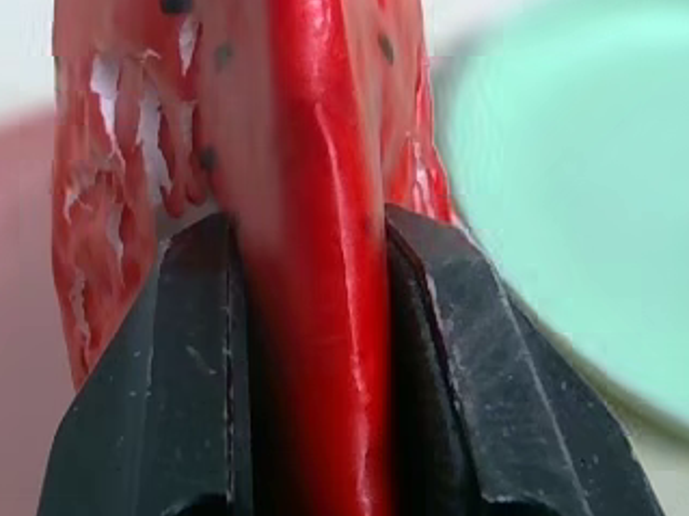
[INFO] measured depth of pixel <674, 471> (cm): 22.8
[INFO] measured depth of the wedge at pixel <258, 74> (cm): 7.2
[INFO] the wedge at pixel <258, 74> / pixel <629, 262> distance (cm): 21.8
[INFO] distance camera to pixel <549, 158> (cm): 29.8
